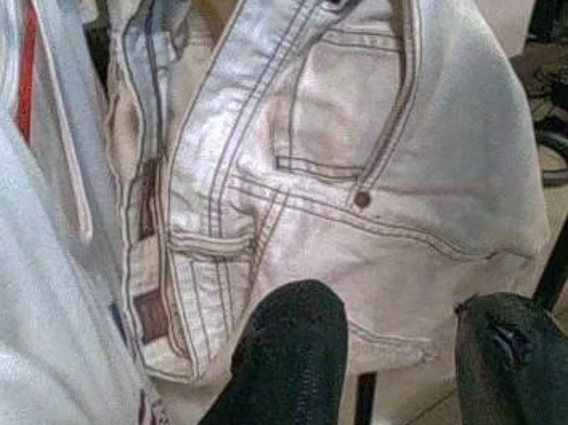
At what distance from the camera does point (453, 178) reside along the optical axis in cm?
31.6

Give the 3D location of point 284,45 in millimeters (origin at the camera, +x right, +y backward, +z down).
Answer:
(1, -302, -75)

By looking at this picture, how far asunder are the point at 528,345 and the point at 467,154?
0.248 m

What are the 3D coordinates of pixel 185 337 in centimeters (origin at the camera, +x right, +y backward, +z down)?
(-5.2, -35.2, 6.7)

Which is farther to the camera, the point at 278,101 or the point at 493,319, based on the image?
the point at 278,101

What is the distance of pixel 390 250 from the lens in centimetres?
33.0

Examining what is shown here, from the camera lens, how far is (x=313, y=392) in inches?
2.77

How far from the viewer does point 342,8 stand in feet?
0.960

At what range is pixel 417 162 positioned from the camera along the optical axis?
0.310 metres

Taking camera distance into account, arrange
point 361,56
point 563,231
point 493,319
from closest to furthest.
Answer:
point 493,319
point 361,56
point 563,231

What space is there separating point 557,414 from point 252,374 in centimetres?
3.4

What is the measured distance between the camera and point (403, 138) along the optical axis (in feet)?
0.994

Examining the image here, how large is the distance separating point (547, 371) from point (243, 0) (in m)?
0.261

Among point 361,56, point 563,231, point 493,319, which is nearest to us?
point 493,319

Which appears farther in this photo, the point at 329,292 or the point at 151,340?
the point at 151,340

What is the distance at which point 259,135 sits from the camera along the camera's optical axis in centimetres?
31.5

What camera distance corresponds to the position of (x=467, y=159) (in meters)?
0.311

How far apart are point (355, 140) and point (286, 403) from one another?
24.6 cm

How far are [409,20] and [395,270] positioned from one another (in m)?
0.126

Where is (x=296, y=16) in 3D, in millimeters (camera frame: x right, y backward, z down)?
(6, -298, -86)

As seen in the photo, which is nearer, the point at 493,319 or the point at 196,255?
the point at 493,319

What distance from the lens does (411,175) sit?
0.313 metres
